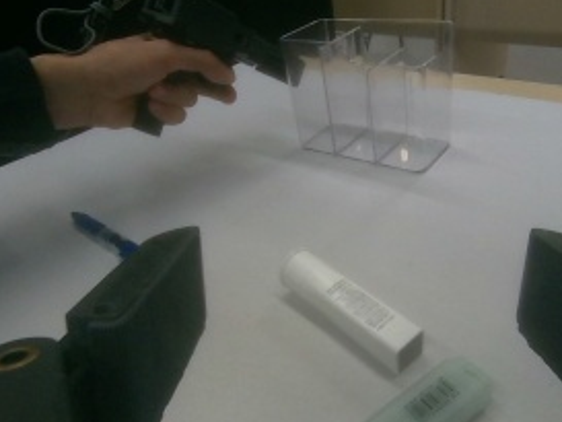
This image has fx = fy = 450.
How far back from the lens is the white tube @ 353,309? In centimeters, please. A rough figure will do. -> 22 centimeters
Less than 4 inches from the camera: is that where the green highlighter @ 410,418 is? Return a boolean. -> false
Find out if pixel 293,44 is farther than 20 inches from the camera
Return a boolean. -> false
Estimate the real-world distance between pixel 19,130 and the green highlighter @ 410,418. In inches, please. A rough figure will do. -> 13 inches
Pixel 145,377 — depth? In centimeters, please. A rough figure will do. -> 7 centimeters
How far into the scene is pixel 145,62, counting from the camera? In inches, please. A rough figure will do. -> 14 inches
